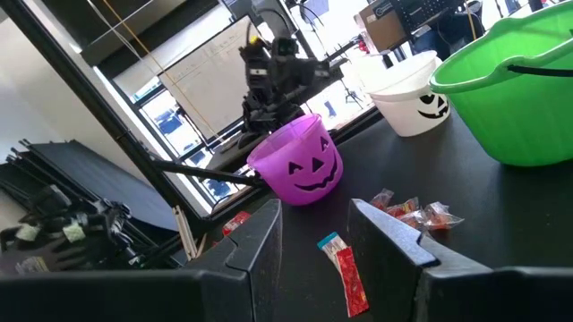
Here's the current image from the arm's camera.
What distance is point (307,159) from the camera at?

About 20.4in

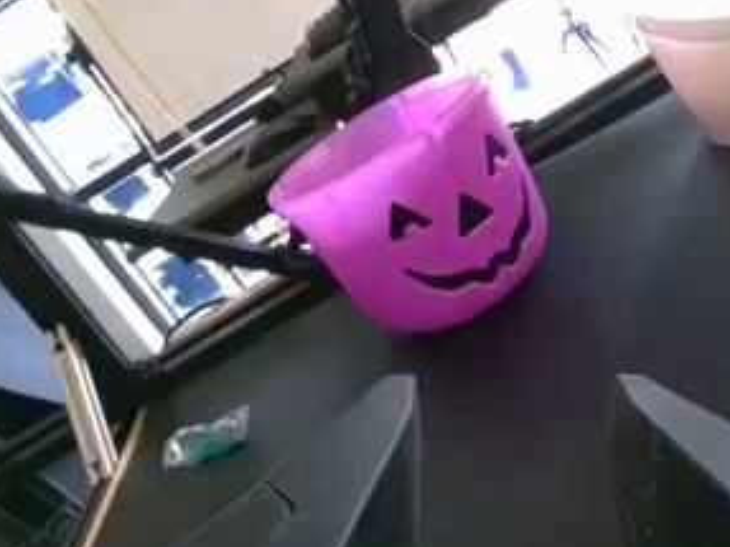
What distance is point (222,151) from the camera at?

About 59.9in

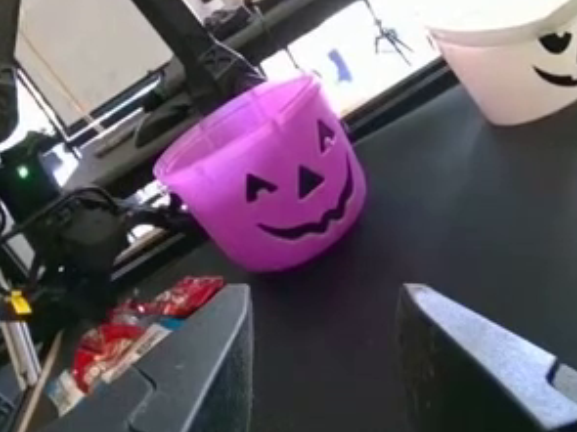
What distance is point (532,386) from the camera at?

About 2.7in

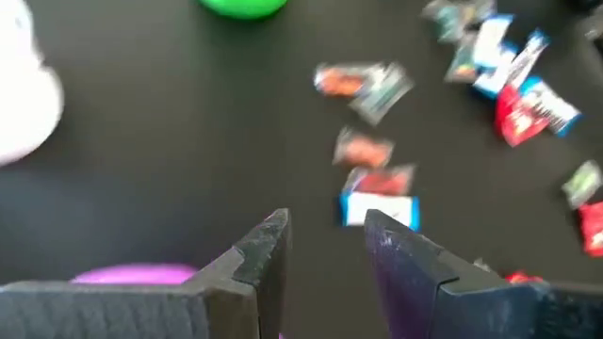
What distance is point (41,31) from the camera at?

About 10.8in

